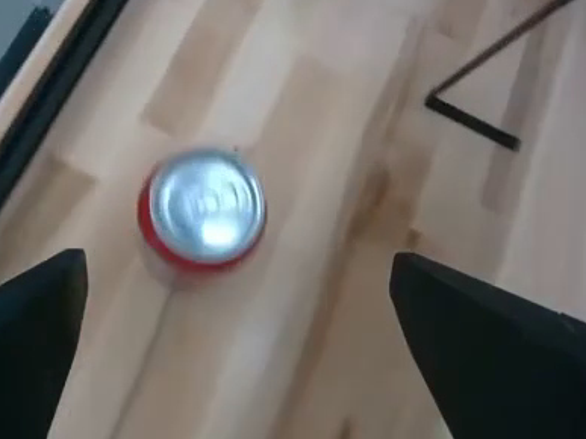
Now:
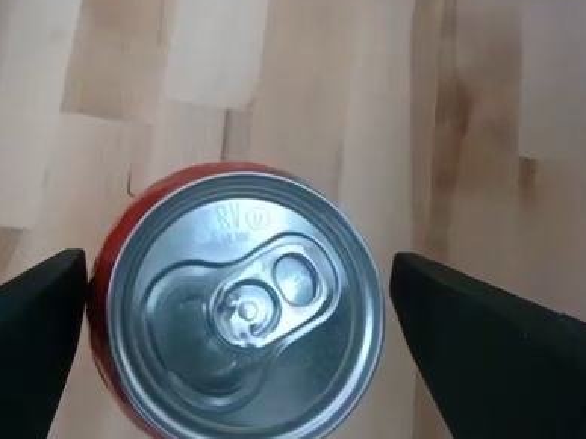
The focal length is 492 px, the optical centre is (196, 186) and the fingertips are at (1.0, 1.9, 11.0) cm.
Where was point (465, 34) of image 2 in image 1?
[397, 144]
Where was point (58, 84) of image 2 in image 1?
[142, 104]
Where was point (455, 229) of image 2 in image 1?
[355, 262]
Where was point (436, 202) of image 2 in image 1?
[348, 242]
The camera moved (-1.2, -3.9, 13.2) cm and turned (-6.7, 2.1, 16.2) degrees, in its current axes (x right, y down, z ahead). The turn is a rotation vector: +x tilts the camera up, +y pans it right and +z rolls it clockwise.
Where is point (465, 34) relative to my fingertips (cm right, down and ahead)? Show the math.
Same point in image 1: (397, 144)
Lens distortion: small
Without the rotation = (397, 144) rotated by (6.7, -2.1, -16.2) degrees = (353, 34)
Parallax in x = 353 - 465 = -112 px
Pixels from centre = 353 - 196 = 157 px
Depth = (focal length * move right - pixels from centre * move ahead) / parallax = (492 * (-1.2) - 157 * 13.2) / (-112) = (-590.4 - 2072.4) / (-112) = -2662.8 / (-112) = 23.8 cm
Right of the camera = (x - centre x) * depth / focal length = (465 - 196) * 23.8 / 492 = 13.0 cm
Down from the camera = (y - centre y) * depth / focal length = (34 - 186) * 23.8 / 492 = -7.4 cm
From the fingertips = (right, down, depth) - fingertips = (13.0, -7.4, 23.8) - (1.0, 1.9, 11.0) = (12.0, -9.3, 12.8) cm
Between the fingers? no
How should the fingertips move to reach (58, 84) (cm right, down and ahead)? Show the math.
Same point in image 1: (142, 104)
Lens distortion: small
Without the rotation = (142, 104) rotated by (6.7, -2.1, -16.2) degrees = (93, 65)
Parallax in x = 93 - 58 = 35 px
Pixels from centre = 93 - 196 = -103 px
Depth = (focal length * move right - pixels from centre * move ahead) / parallax = (492 * (-1.2) - (-103) * 13.2) / 35 = (-590.4 - (-1359.6)) / 35 = 769.2 / 35 = 22.0 cm
Right of the camera = (x - centre x) * depth / focal length = (58 - 196) * 22.0 / 492 = -6.2 cm
Down from the camera = (y - centre y) * depth / focal length = (84 - 186) * 22.0 / 492 = -4.6 cm
From the fingertips = (right, down, depth) - fingertips = (-6.2, -4.6, 22.0) - (1.0, 1.9, 11.0) = (-7.2, -6.5, 11.0) cm
Between the fingers? no
